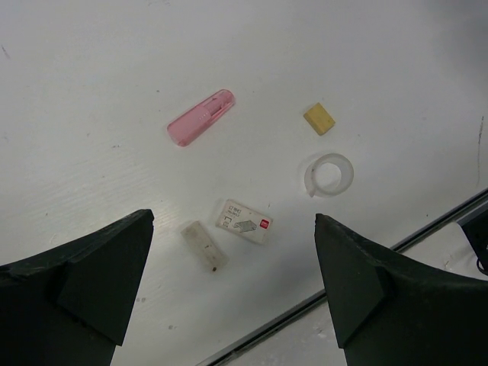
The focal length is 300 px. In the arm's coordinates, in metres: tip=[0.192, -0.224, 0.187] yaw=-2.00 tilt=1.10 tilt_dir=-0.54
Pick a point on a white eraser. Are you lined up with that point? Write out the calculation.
White eraser: at (238, 219)
Going straight down, the gripper lands at: (206, 234)
Offset right in the picture ≈ 0.033 m
Offset up in the picture ≈ 0.016 m
Picture right, in the arm's axes = (cos(yaw), sin(yaw)) = (cos(-2.00), sin(-2.00)) = (-0.416, -0.909)
Picture up, in the arm's axes = (-sin(yaw), cos(yaw)) = (0.909, -0.416)
Move = offset right · picture right + offset up · picture up = 0.033 · (-0.416, -0.909) + 0.016 · (0.909, -0.416) = (0.001, -0.037) m
Target = tip + move = (0.192, -0.224) + (0.001, -0.037) = (0.193, -0.261) m
Length of the move = √(0.001² + (-0.037)²) = 0.037 m
Lined up (within 0.02 m)? 0.037 ≥ 0.02, so no
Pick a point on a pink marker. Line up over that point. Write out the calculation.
Pink marker: at (188, 126)
Going straight down, the gripper lands at: (206, 234)
Offset right in the picture ≈ -0.022 m
Offset up in the picture ≈ 0.114 m
Picture right, in the arm's axes = (cos(yaw), sin(yaw)) = (cos(-2.00), sin(-2.00)) = (-0.416, -0.909)
Picture up, in the arm's axes = (-sin(yaw), cos(yaw)) = (0.909, -0.416)
Move = offset right · picture right + offset up · picture up = -0.022 · (-0.416, -0.909) + 0.114 · (0.909, -0.416) = (0.113, -0.027) m
Target = tip + move = (0.192, -0.224) + (0.113, -0.027) = (0.305, -0.251) m
Length of the move = √(0.113² + (-0.027)²) = 0.116 m
Lined up to begin with (within 0.02 m)? 0.116 ≥ 0.02, so no
